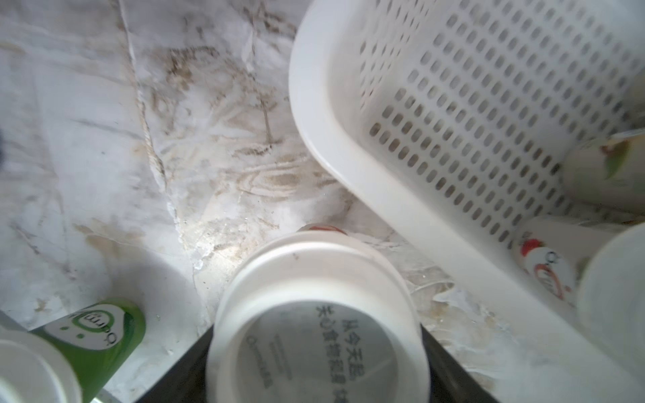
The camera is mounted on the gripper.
I'm trying to tell which is farther from the camera, the white yogurt cup seen at column 314, row 325 or point column 114, row 368. Answer: Point column 114, row 368.
What's the 3D distance the white basket seen at column 349, row 157 to the white yogurt cup seen at column 314, row 325, in centimeters? Answer: 5.3 cm.
Figure out whether the white basket seen at column 349, row 157 or point column 415, row 114 is nearer the camera. Answer: The white basket seen at column 349, row 157.
In this picture, how far from the camera is point column 423, row 19, in centimeters? Answer: 16.1 cm.
In this photo, does point column 437, row 359 lie less than 10 cm from the point the shot was taken from? Reply YES or NO. Answer: YES.
Give an estimate of the distance between point column 149, row 296 and point column 437, row 359. Measure in centimeters. Answer: 22.0 cm.
